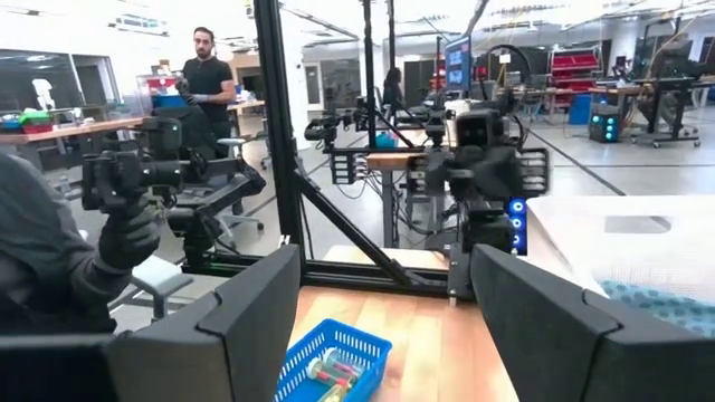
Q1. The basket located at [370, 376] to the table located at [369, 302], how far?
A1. 9.0 inches

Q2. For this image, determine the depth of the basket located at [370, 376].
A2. 17.3 inches

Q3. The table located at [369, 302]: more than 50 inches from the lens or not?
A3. no

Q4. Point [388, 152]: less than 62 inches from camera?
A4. no

